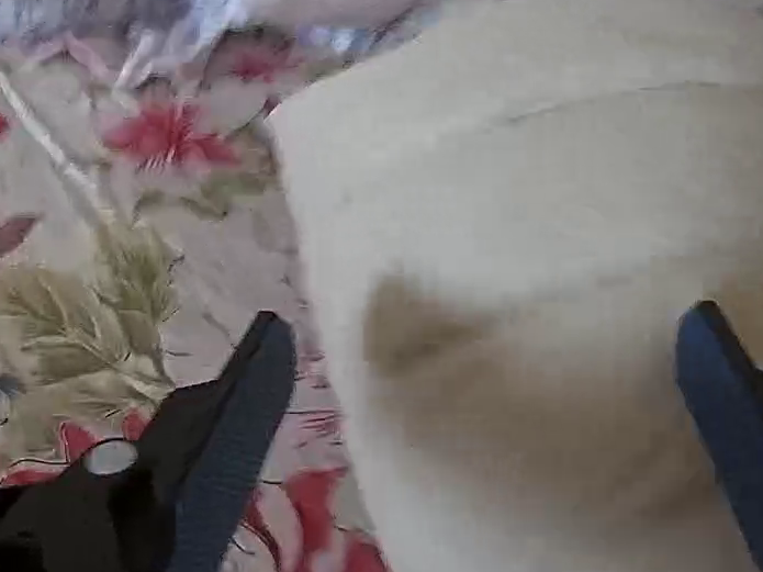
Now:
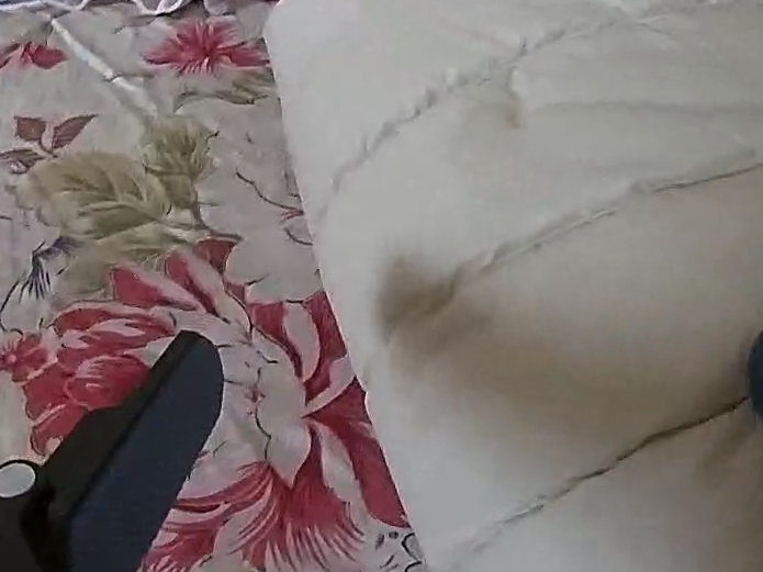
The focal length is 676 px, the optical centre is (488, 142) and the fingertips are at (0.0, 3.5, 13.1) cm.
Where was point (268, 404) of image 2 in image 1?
out of view
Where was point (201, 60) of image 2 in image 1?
[166, 151]
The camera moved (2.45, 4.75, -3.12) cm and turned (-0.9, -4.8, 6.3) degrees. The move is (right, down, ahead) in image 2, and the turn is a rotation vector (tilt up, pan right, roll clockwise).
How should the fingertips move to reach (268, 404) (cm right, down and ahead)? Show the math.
Match in image 1: out of view, so can't triangulate
Depth ~ 17.4 cm
Right of the camera ~ -6.2 cm
Down from the camera ~ 7.4 cm
Offset = (right, down, depth) - fingertips = (-6.2, 7.4, 17.4) - (0.0, 3.5, 13.1) = (-6.2, 3.9, 4.3) cm
Is that point where the fingertips would close? no
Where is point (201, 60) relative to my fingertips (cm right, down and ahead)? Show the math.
Match in image 1: (166, 151)
Lens distortion: too large to triangulate
Depth ~ 27.3 cm
Right of the camera ~ -12.4 cm
Down from the camera ~ -3.5 cm
Offset = (right, down, depth) - fingertips = (-12.4, -3.5, 27.3) - (0.0, 3.5, 13.1) = (-12.4, -7.0, 14.2) cm
Is that point where the fingertips would close? no
